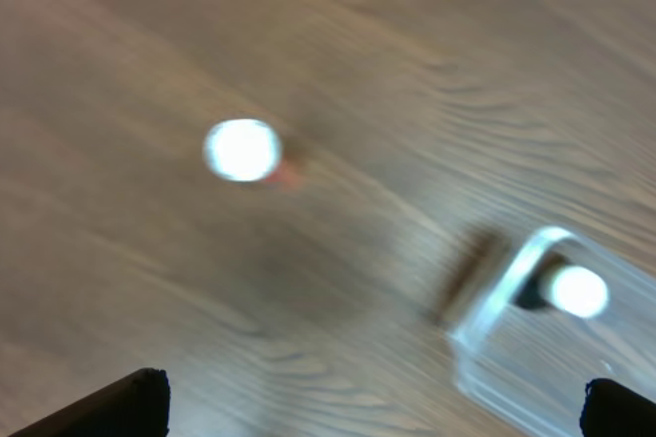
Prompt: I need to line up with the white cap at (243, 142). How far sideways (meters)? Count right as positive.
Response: -0.071

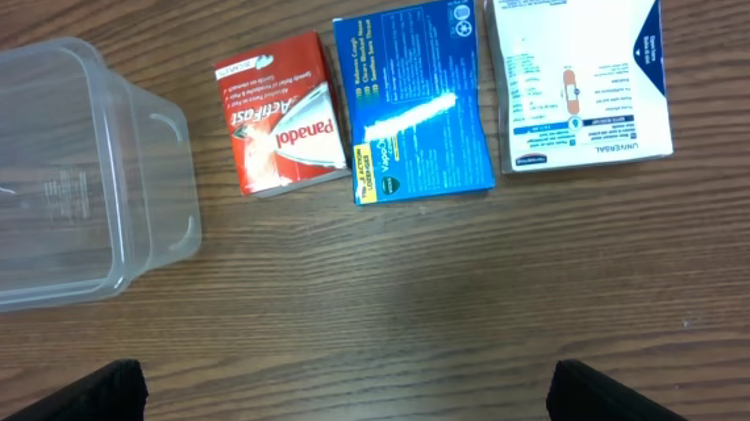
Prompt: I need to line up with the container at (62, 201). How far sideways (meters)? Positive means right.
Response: -0.220

